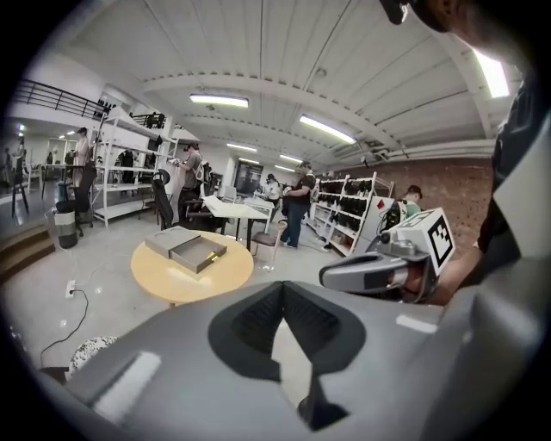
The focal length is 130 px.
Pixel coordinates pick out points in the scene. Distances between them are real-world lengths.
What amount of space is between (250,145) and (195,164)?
11.542ft

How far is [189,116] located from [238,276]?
5.18 meters

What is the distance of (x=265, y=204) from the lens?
8.649ft

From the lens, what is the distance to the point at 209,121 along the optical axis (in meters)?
3.29

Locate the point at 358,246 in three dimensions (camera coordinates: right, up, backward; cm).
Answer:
(169.6, -56.3, -243.6)

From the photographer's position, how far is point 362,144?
2.58 metres

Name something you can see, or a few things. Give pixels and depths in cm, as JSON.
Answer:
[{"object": "screwdriver", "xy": [212, 256], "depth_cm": 55.7}, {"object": "box", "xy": [186, 249], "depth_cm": 53.8}]

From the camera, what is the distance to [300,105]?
2105mm

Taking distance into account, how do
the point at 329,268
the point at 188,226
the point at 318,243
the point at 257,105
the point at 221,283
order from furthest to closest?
1. the point at 318,243
2. the point at 257,105
3. the point at 188,226
4. the point at 221,283
5. the point at 329,268

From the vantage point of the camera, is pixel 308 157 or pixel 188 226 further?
pixel 308 157

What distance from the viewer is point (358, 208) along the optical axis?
2576 millimetres

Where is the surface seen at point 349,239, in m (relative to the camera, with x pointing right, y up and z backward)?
(1.890, -0.522, -3.115)

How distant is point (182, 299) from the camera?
325 mm

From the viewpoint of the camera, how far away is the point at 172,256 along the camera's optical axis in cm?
47.6

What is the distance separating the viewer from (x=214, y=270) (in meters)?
0.53

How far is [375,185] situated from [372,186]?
1.327 ft

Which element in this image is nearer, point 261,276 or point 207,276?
point 207,276

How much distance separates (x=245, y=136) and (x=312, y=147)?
2494mm
